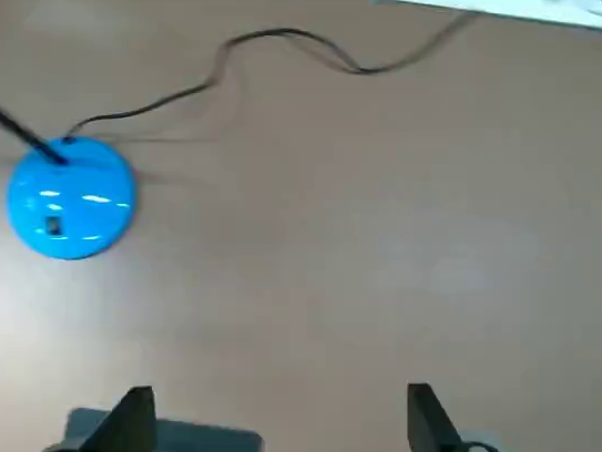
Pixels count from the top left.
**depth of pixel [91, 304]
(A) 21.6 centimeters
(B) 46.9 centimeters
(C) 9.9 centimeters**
B

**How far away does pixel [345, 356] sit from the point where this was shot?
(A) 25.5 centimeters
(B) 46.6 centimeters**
B

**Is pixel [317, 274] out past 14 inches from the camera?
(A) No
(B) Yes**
B

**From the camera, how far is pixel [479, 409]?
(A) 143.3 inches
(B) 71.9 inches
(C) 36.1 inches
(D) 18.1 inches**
D

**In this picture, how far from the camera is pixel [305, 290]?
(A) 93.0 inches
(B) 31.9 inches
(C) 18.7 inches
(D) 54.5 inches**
C

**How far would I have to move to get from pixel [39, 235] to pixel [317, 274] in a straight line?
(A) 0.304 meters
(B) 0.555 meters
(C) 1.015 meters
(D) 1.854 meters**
A

